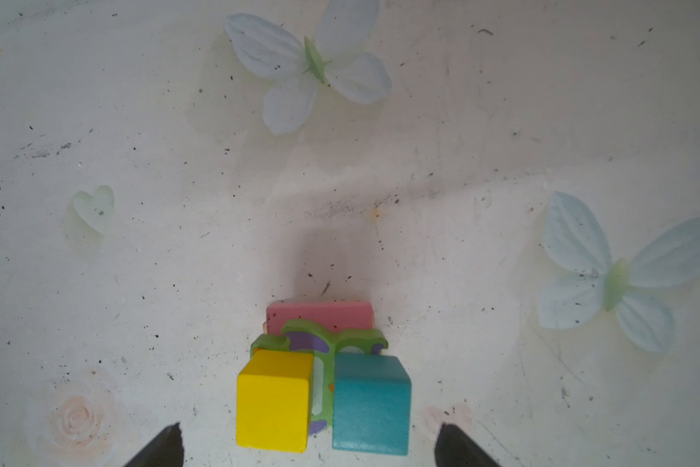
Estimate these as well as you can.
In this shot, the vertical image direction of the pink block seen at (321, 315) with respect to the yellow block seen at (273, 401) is up.
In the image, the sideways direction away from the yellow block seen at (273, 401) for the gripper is right.
